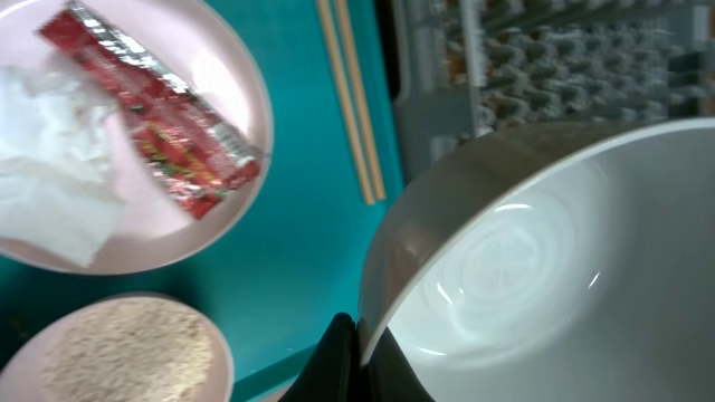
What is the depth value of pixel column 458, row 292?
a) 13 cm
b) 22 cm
a) 13 cm
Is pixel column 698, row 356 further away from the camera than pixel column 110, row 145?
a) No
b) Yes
a) No
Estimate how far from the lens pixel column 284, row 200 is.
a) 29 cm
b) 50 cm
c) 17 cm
a) 29 cm
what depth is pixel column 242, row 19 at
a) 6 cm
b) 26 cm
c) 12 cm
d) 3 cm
b) 26 cm
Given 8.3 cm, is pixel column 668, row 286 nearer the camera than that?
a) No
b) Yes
a) No
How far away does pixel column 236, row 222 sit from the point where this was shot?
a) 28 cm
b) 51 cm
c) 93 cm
a) 28 cm
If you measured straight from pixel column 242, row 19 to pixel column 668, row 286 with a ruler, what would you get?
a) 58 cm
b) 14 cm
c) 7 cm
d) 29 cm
d) 29 cm
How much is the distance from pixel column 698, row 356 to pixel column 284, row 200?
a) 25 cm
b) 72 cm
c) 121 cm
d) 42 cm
a) 25 cm
